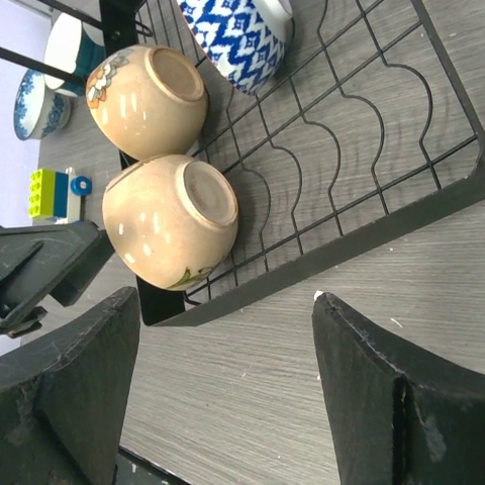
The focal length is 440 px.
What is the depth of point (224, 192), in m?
0.352
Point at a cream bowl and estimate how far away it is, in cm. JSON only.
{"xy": [169, 199], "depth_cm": 31.9}
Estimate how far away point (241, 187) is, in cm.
40.6
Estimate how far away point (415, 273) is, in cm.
29.2
